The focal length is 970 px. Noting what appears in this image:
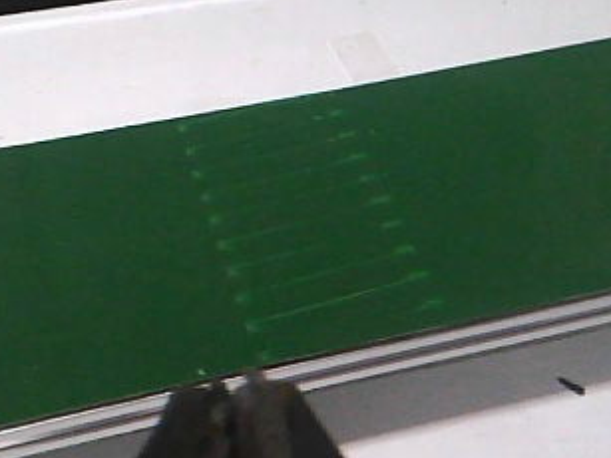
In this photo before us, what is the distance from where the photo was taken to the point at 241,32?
0.614 m

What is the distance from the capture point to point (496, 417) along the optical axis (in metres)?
0.440

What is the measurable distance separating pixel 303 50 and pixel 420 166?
18.7cm

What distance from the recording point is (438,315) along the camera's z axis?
390 millimetres

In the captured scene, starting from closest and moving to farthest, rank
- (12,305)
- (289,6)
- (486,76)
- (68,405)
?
(68,405) → (12,305) → (486,76) → (289,6)

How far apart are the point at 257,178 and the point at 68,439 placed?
0.472 ft

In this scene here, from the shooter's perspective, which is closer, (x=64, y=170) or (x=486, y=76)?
(x=64, y=170)

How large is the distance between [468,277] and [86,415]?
0.162 meters

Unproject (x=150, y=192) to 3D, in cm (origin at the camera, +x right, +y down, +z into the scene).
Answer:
(-6.9, -1.6, 42.8)

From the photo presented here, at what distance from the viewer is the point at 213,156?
1.459 ft

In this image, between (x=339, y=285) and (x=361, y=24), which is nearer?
(x=339, y=285)

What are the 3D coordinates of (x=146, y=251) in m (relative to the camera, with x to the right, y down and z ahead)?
(-0.067, 0.010, 0.405)

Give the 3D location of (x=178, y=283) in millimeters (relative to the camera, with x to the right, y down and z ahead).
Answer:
(-52, 22, 394)

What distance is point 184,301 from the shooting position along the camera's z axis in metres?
0.388

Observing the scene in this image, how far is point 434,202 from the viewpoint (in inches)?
16.97

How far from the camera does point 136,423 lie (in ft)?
1.194

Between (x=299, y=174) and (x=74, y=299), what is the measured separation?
0.384ft

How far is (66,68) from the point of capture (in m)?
0.582

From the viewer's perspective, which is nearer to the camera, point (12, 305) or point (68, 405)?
point (68, 405)

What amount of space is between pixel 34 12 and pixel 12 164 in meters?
0.218

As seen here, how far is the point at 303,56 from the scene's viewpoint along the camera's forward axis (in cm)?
60.2

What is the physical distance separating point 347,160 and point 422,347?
10.2 centimetres

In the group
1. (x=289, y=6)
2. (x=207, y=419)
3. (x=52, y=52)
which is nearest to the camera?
(x=207, y=419)
